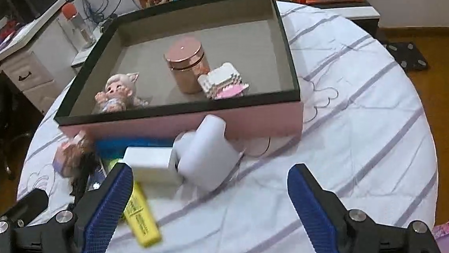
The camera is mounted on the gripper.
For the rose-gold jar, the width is 0.043 m.
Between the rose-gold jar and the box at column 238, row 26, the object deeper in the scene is the box.
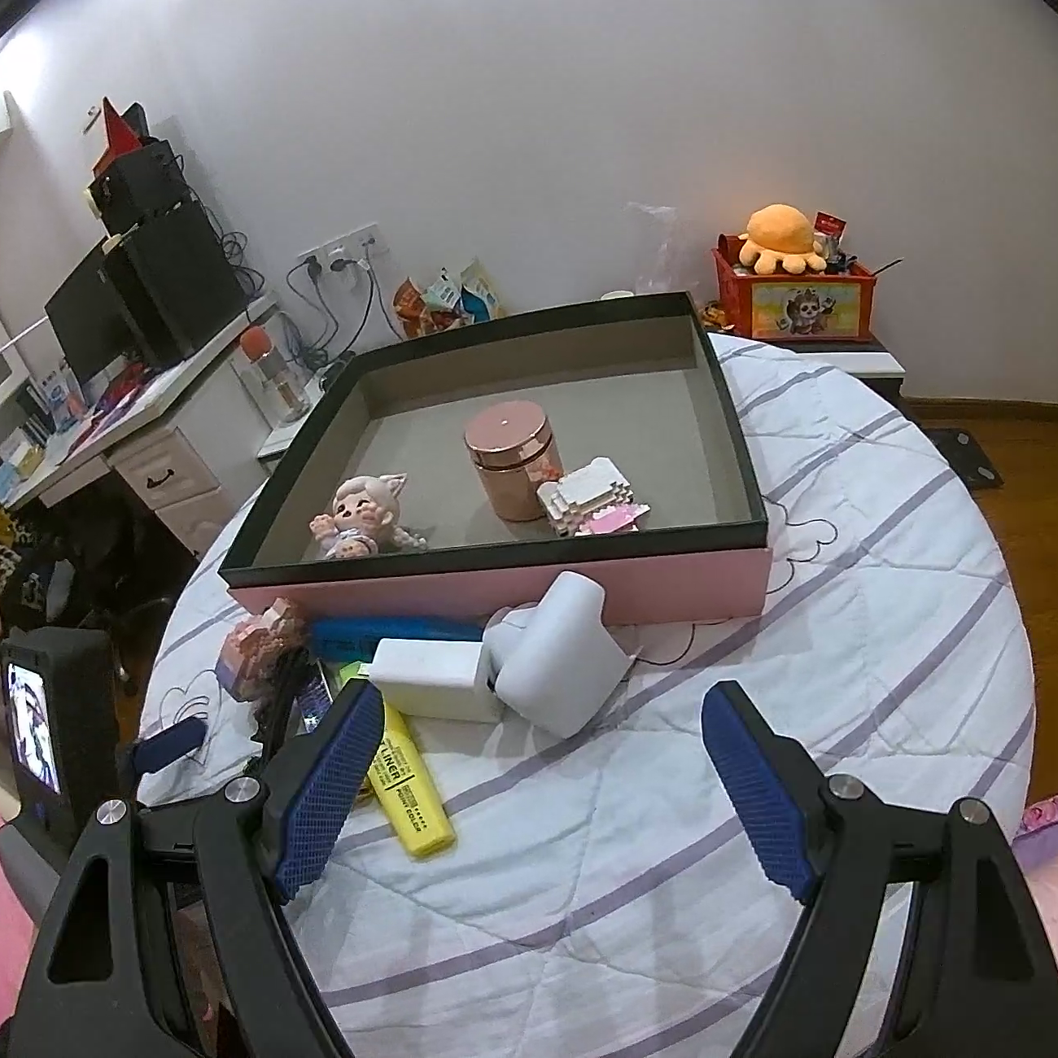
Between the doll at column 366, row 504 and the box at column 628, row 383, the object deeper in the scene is the box.
